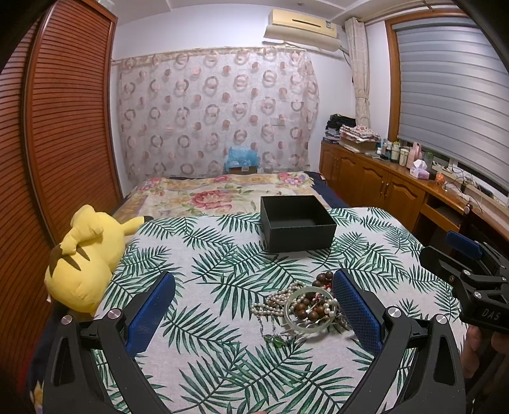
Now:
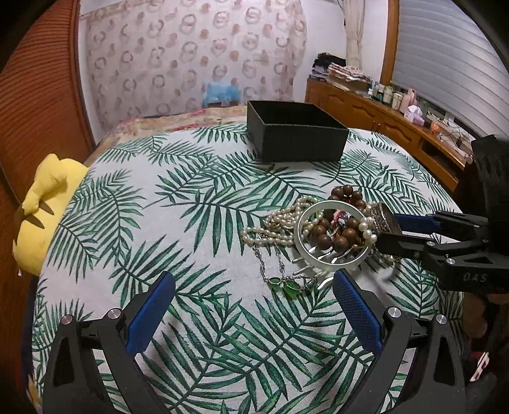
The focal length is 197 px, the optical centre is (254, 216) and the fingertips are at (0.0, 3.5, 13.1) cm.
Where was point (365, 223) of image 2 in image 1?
[329, 303]
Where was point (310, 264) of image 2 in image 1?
[292, 328]
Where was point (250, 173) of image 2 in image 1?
[260, 262]
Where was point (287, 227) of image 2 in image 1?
[281, 304]
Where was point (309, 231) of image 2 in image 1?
[294, 307]
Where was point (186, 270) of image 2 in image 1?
[214, 327]
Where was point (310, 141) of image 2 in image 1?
[305, 237]
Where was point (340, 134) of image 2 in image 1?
[330, 229]
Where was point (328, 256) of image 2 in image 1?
[304, 323]
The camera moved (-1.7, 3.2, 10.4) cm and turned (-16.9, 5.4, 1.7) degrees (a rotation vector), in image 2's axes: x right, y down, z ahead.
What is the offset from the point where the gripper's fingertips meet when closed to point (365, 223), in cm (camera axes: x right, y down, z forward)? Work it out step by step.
Same point in image 1: (329, 303)
Lens distortion: large, but it has little effect on this depth
Without the rotation = (329, 303) rotated by (16.9, -5.4, -1.7) degrees = (305, 237)
Disparity in x = 305 − 365 = -60 px
Pixels from centre = 305 − 254 = 51 px
Depth = (focal length × move right − pixels from centre × move ahead) / disparity = (197 × (-1.7) − 51 × 10.4) / (-60) = (-334.9 − 530.4) / (-60) = -865.3 / (-60) = 14.4 cm
Right of the camera ≈ 9.2 cm
Down from the camera ≈ 0.5 cm
Offset = (right, down, depth) − fingertips = (9.2, 0.5, 14.4) − (0.0, 3.5, 13.1) = (9.2, -3.0, 1.3) cm
If I closed now, would that point be between the fingertips? no
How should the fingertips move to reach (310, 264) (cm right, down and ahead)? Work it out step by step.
Same point in image 1: (292, 328)
Lens distortion: too large to triangulate
Depth by eye ≈ 15.0 cm
Right of the camera ≈ 4.5 cm
Down from the camera ≈ 3.8 cm
Offset = (right, down, depth) − fingertips = (4.5, 3.8, 15.0) − (0.0, 3.5, 13.1) = (4.5, 0.3, 1.9) cm
If I closed now, would that point be between the fingertips? no
